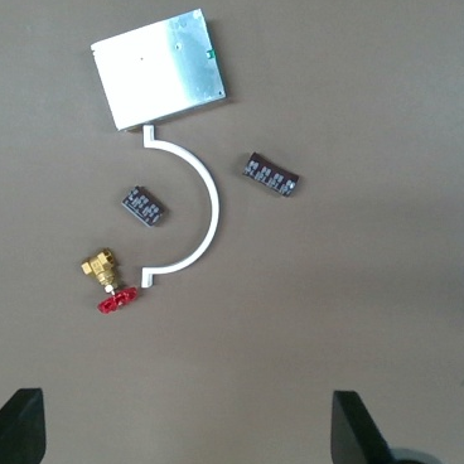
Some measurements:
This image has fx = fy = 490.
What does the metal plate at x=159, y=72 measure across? 5.1 in
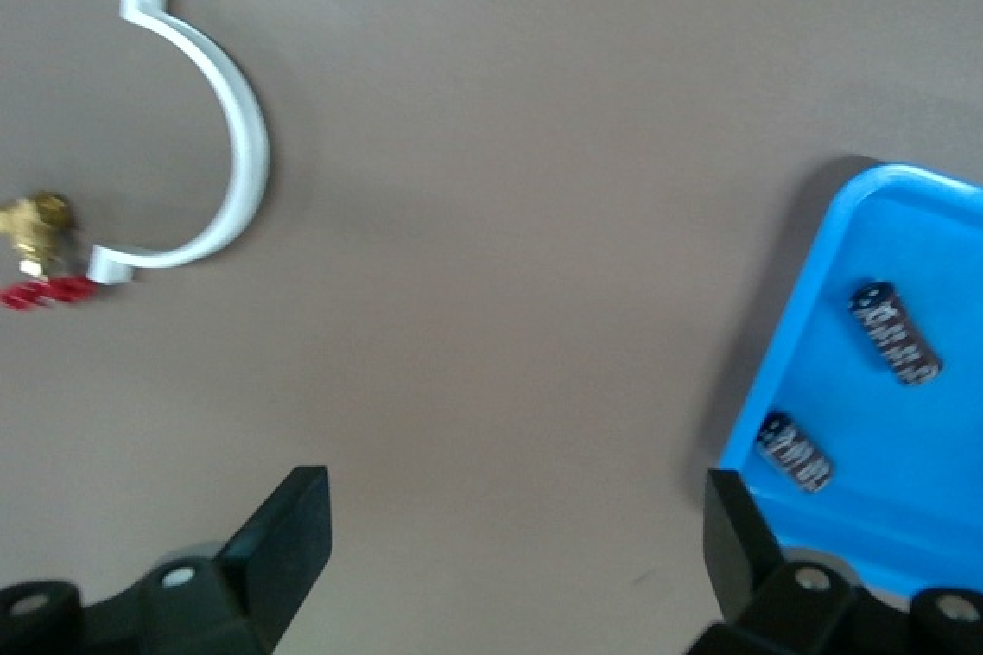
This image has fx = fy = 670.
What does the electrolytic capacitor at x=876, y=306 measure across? 1.0 in
